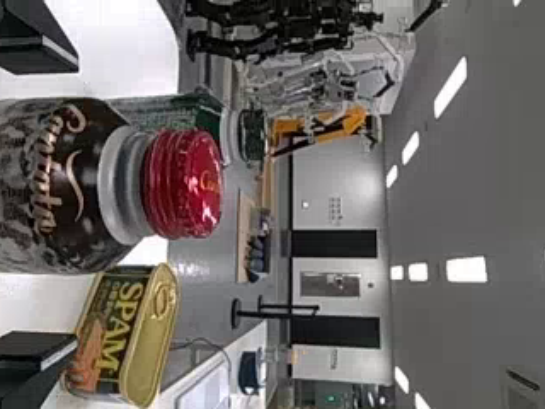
Q1. For the bottle at 38,183 and point 111,121, whose distance to the camera is larger? Format: JSON
A1. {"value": "point 111,121"}

Q2. i need the depth for point 377,309
I need it in m. Format: JSON
A2. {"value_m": 7.11}

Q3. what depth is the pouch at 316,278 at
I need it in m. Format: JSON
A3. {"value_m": null}

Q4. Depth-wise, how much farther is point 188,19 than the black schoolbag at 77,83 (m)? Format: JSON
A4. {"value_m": null}

Q5. In this picture, how far from the camera is point 65,205 (m)? Format: JSON
A5. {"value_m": 0.11}

